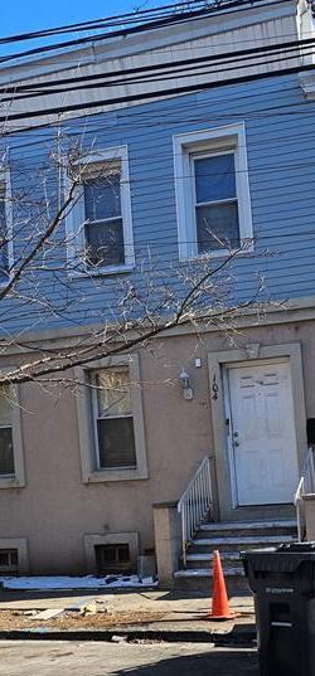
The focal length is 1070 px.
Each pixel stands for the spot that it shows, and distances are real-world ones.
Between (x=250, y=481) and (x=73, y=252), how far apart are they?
14.4 feet

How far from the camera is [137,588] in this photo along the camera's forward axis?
14.2m

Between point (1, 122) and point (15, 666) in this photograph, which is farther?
point (1, 122)

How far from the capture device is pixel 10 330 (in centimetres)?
1670

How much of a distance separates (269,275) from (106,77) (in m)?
3.74

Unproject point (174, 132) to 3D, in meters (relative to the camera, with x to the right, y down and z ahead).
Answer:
(0.25, -2.99, 15.92)

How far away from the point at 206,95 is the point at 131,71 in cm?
140

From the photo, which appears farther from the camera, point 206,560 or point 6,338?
point 6,338

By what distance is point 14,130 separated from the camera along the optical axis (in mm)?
16024

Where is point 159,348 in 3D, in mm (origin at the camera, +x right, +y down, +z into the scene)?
(28, 151, 15706)

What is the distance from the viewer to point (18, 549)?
16.2 m

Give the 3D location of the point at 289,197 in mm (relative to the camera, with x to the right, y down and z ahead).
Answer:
(1849, -1972, 15186)

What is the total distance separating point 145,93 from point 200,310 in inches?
132

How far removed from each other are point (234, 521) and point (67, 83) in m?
6.87

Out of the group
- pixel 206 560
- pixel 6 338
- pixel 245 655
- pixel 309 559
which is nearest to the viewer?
pixel 309 559

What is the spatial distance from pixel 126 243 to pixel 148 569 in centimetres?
482

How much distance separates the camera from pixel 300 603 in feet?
26.7

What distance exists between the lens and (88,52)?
16509 mm

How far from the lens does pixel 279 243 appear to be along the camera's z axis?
15177 millimetres

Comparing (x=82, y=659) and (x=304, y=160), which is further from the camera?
(x=304, y=160)

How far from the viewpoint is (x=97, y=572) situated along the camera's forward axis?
1563 cm

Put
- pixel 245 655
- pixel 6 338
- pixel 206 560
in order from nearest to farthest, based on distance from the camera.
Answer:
pixel 245 655 → pixel 206 560 → pixel 6 338

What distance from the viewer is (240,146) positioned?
15579 millimetres
